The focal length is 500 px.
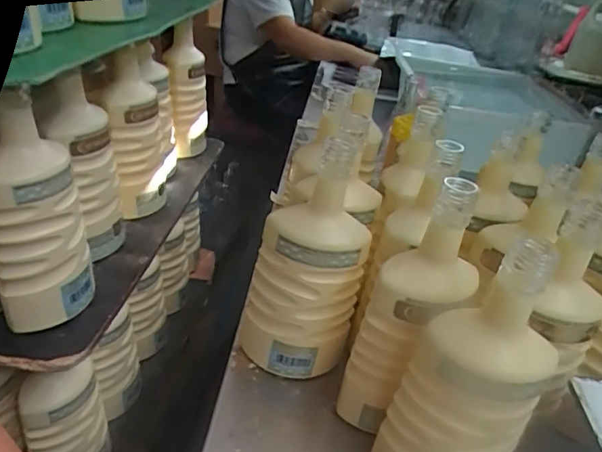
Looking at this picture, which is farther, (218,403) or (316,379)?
(316,379)

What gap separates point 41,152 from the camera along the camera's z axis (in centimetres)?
43.4

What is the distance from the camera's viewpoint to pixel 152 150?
2.083 feet

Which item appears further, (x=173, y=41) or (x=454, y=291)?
(x=173, y=41)

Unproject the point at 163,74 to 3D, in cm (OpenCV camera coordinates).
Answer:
(-18.9, -20.8, 68.6)

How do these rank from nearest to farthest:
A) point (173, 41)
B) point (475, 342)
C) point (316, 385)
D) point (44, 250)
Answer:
point (475, 342)
point (44, 250)
point (316, 385)
point (173, 41)

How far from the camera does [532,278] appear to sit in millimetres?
339

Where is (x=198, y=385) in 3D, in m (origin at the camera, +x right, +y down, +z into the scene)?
(-0.206, 0.322, 1.006)

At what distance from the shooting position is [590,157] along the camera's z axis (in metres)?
0.60

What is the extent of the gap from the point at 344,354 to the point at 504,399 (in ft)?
0.68

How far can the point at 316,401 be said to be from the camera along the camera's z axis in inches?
20.11

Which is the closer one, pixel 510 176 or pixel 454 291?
pixel 454 291

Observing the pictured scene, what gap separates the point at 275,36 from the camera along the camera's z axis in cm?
110.1

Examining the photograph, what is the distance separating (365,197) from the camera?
0.51 meters

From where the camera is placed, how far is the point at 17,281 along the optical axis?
0.46m

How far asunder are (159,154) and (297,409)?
0.38m

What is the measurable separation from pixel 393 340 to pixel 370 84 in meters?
0.30

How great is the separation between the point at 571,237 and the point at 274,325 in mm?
277

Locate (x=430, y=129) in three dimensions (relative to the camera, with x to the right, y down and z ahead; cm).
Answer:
(14.1, -10.5, 54.4)

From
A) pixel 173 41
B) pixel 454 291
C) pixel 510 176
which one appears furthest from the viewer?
pixel 173 41

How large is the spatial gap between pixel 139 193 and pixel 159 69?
0.556 ft

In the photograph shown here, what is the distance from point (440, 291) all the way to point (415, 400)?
0.290 feet

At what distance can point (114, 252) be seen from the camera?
612mm
